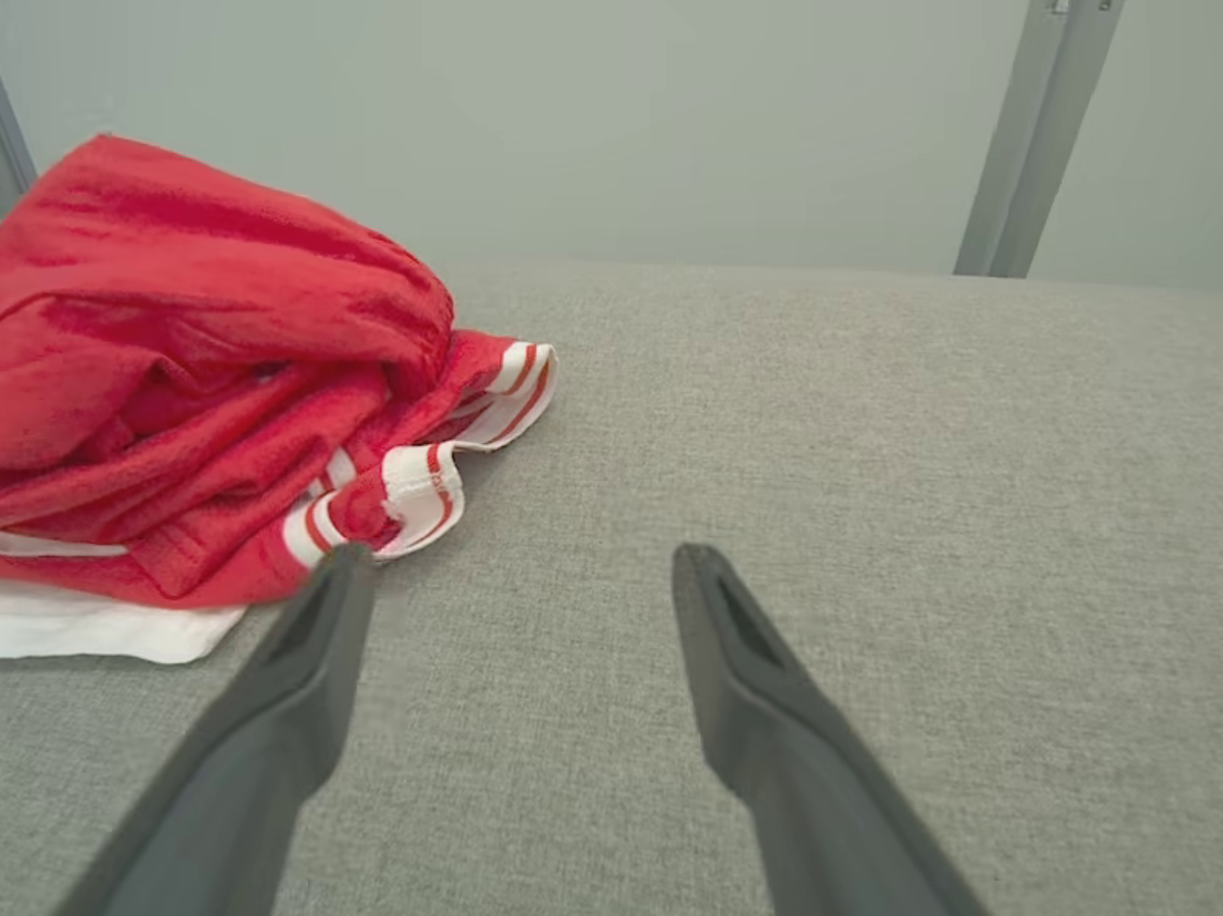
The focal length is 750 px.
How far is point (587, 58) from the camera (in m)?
0.61
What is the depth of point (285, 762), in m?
0.08
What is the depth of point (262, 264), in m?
0.21
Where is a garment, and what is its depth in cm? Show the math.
Location: (167, 383)
Endpoints: (46, 656), (340, 214)
Apparent size = √((340 − 46)² + (656 − 214)²) = 531 px
True size ≈ 15.7 cm
Depth = focal length × true size / apparent size = 750 × 15.7 / 531 = 22.2 cm
